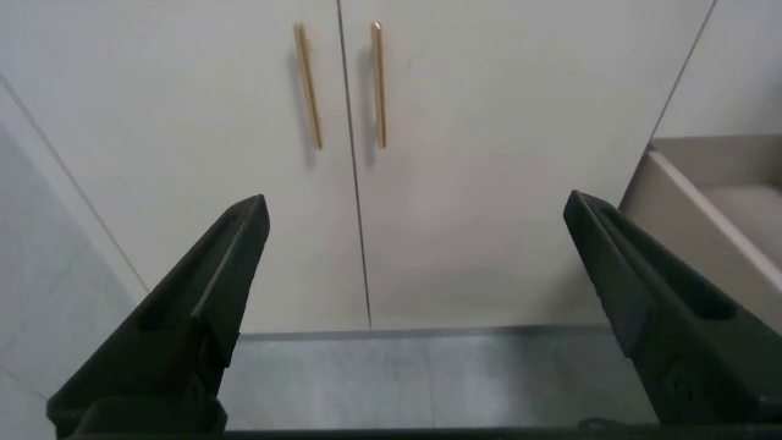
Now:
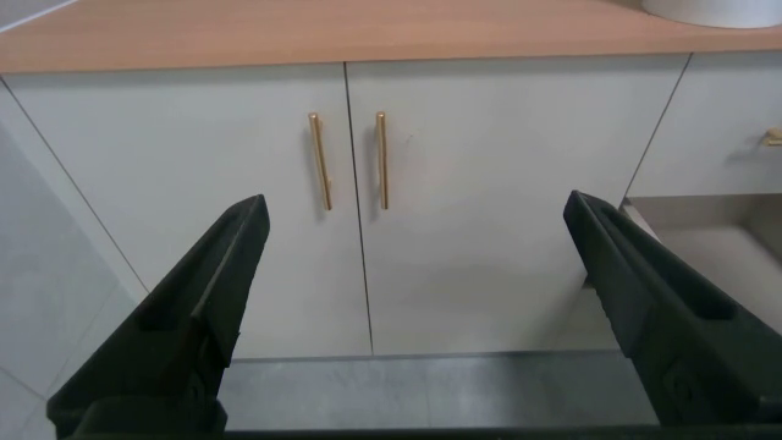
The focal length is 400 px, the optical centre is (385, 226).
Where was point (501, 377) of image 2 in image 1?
[509, 356]
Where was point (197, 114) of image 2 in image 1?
[168, 30]
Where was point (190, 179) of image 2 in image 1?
[163, 114]
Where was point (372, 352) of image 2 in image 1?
[369, 327]
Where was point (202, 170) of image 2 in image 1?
[176, 103]
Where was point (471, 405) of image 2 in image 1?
[477, 385]
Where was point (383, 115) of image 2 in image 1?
[379, 27]
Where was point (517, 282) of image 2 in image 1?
[528, 244]
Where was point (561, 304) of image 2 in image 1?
[576, 271]
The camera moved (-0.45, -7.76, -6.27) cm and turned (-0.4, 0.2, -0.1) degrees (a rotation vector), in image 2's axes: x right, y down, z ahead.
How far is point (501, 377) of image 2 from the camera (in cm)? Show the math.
In image 1: (509, 356)
Lens distortion: small
Corrected for the turn = (509, 356) rotated by (0.4, -0.2, 0.1) degrees = (507, 353)
Disparity in y = 353 - 377 = -24 px
Pixels from centre = 353 - 226 = 127 px
Depth = (focal length * move down - pixels from centre * move ahead) / disparity = (400 * (-7.76) - 127 * (-6.27)) / (-24) = (-3104 - (-796.29)) / (-24) = -2307.71 / (-24) = 96.2 cm
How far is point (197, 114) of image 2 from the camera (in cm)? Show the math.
In image 1: (168, 30)
Lens distortion: small
Corrected for the turn = (168, 30) rotated by (0.4, -0.2, 0.1) degrees = (166, 26)
Disparity in y = 26 - 114 = -88 px
Pixels from centre = 26 - 226 = -200 px
Depth = (focal length * move down - pixels from centre * move ahead) / disparity = (400 * (-7.76) - (-200) * (-6.27)) / (-88) = (-3104 - 1254) / (-88) = -4358 / (-88) = 49.5 cm
